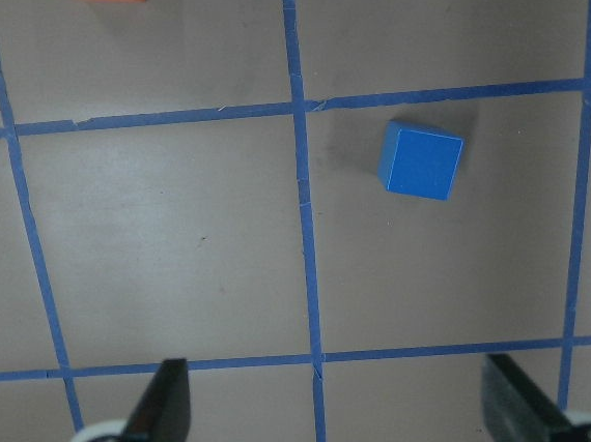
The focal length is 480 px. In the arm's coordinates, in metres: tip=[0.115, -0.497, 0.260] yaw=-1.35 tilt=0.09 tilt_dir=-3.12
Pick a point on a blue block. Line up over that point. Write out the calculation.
Blue block: at (420, 159)
Spot straight below the gripper: (316, 199)
Gap right in the image ≈ 0.076 m
Gap up in the image ≈ 0.039 m
Image right, in the arm's axes = (cos(yaw), sin(yaw)) = (cos(-1.35), sin(-1.35)) = (0.219, -0.976)
Image up, in the arm's axes = (-sin(yaw), cos(yaw)) = (0.976, 0.219)
Move = gap right · image right + gap up · image up = 0.076 · (0.219, -0.976) + 0.039 · (0.976, 0.219) = (0.055, -0.066) m
New position = tip + move = (0.115, -0.497) + (0.055, -0.066) = (0.170, -0.563) m
Length of the move = √(0.055² + (-0.066)²) = 0.086 m
Already lined up (within 0.02 m)? 0.086 ≥ 0.02, so no
